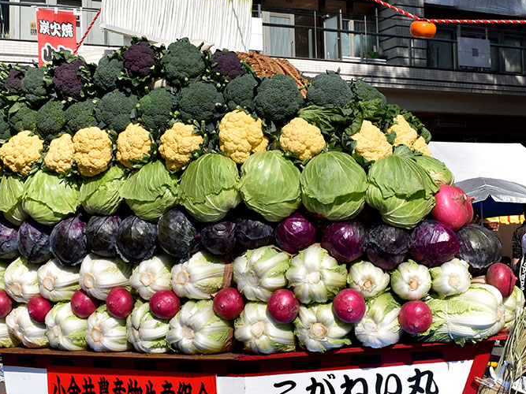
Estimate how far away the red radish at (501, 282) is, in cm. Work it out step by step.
Edges: (489, 267), (513, 289)
True size ≈ 16.7 cm
Apparent size = √((513 - 489)² + (289 - 267)²) = 33 px
Focal length ≈ 730 px
Distance = focal length · true size / apparent size = 730 · 16.7 / 33 = 369.4 cm
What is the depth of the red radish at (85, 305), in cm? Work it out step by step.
Edges: (72, 295), (94, 312)
True size ≈ 15.0 cm
Apparent size = √((94 - 72)² + (312 - 295)²) = 28 px
Distance = focal length · true size / apparent size = 730 · 15.0 / 28 = 391.1 cm
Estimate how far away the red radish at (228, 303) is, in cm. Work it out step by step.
Edges: (228, 287), (228, 320)
True size ≈ 15.7 cm
Apparent size = 320 - 287 = 33 px
Distance = focal length · true size / apparent size = 730 · 15.7 / 33 = 347.3 cm
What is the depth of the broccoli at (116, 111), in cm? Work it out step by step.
Edges: (124, 92), (106, 128)
True size ≈ 21.4 cm
Apparent size = √((124 - 106)² + (128 - 92)²) = 40 px
Distance = focal length · true size / apparent size = 730 · 21.4 / 40 = 390.5 cm
